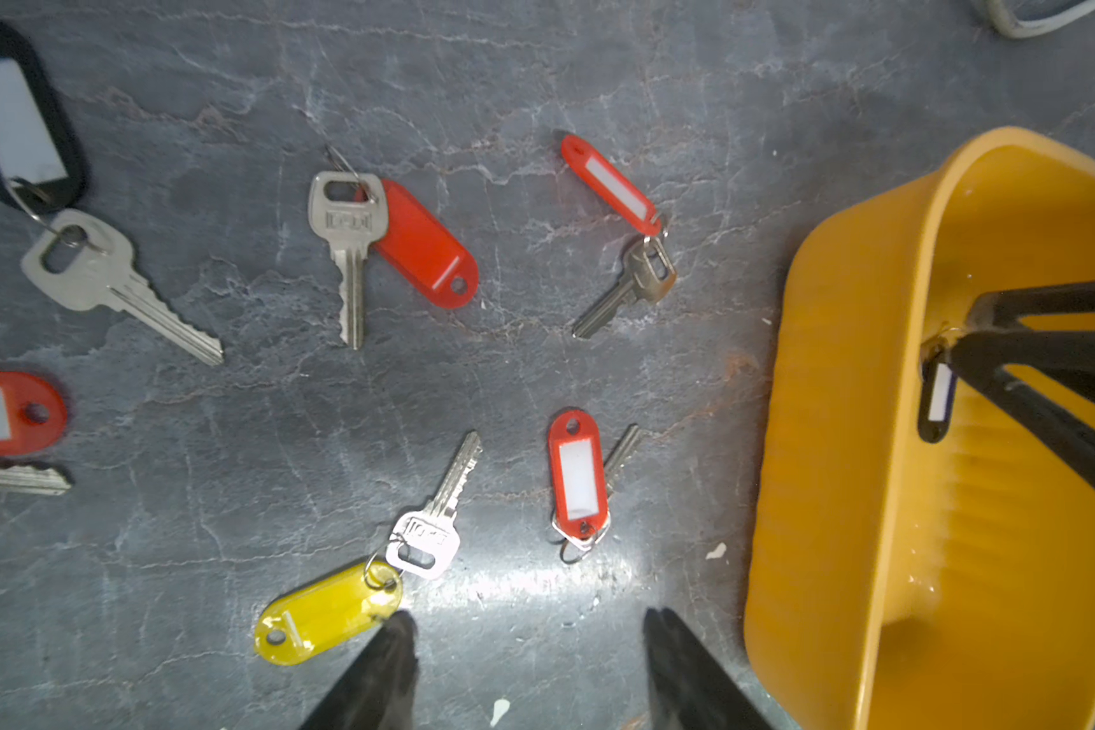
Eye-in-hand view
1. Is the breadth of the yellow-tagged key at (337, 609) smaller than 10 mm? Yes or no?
no
